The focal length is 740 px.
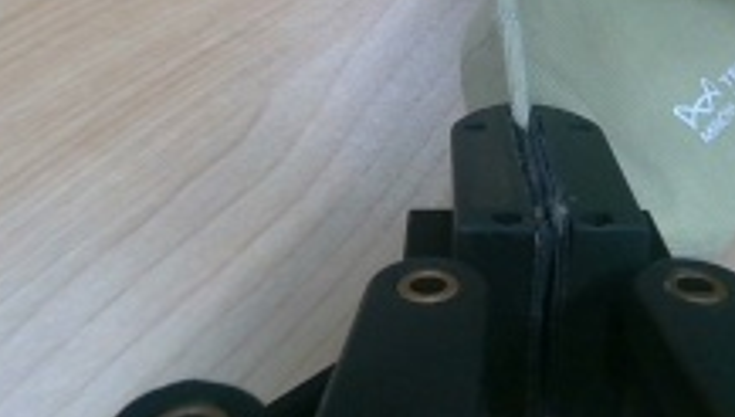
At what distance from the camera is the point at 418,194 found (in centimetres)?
15.9

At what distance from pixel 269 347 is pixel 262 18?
0.077 meters

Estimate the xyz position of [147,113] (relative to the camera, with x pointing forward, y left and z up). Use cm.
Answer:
(16.5, 4.7, 2.1)

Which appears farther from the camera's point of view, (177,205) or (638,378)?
(177,205)

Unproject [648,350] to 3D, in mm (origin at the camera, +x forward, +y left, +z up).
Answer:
(68, -26, -13)

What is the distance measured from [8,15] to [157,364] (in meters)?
0.090

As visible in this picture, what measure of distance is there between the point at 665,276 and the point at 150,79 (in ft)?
0.424

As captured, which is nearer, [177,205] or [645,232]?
[645,232]

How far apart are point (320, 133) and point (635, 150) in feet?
0.224

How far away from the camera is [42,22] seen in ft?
0.570

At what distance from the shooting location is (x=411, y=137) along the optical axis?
0.163 meters

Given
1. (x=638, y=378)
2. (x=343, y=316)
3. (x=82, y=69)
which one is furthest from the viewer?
(x=82, y=69)

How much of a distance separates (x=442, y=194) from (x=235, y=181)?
4.4cm

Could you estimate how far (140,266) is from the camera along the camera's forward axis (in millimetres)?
153

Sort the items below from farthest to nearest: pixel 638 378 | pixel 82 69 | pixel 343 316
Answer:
pixel 82 69 > pixel 343 316 > pixel 638 378

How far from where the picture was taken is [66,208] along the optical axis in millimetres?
157

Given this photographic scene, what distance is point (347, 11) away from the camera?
175 millimetres

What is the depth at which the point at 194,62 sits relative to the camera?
170mm

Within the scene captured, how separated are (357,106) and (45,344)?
0.077m

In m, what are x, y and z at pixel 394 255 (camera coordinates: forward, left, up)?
(0.154, -0.006, -0.010)

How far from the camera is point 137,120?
16.5 cm

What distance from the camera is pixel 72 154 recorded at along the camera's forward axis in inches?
6.38

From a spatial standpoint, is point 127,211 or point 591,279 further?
point 127,211
